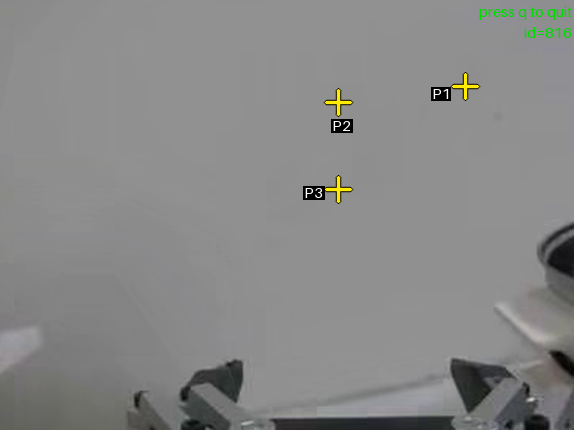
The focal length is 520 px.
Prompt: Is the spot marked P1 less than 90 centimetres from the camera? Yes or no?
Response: yes

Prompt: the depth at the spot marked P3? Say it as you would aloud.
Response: sixty-four centimetres

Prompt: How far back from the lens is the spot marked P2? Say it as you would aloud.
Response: sixty-three centimetres

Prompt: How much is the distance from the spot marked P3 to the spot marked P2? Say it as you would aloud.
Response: ten centimetres

